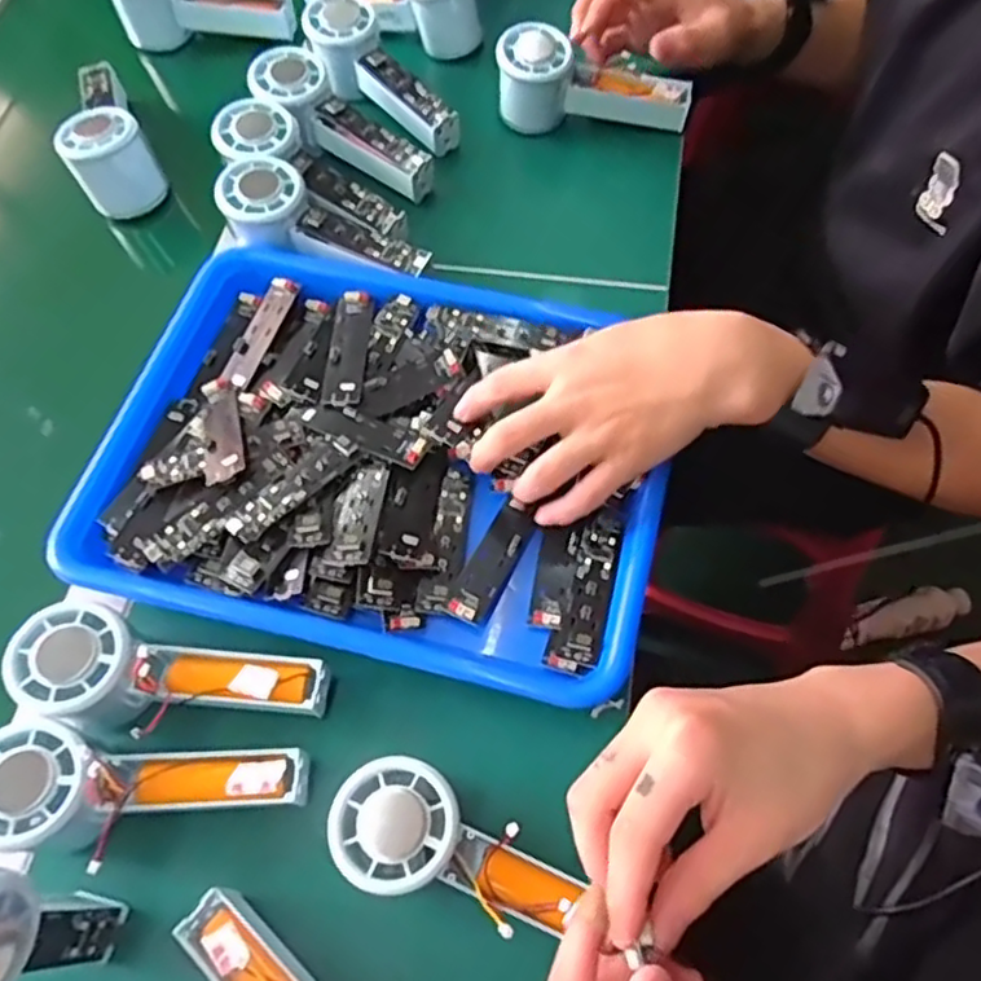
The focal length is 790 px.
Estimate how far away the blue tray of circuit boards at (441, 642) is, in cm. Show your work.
Edges: (120, 404), (658, 538)
Real span ≈ 33.9 cm
Span in pixels = sqrt((658 - 120)^2 + (538 - 404)^2) = 554 px
Depth = focal length * real span / span in pixels = 790 * 33.9 / 554 = 48.3 cm
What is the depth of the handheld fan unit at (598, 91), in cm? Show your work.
Edges: (498, 86), (691, 84)
Real span ≈ 15.3 cm
Span in pixels = sqrt((691 - 498)^2 + (86 - 84)^2) = 193 px
Depth = focal length * real span / span in pixels = 790 * 15.3 / 193 = 62.6 cm
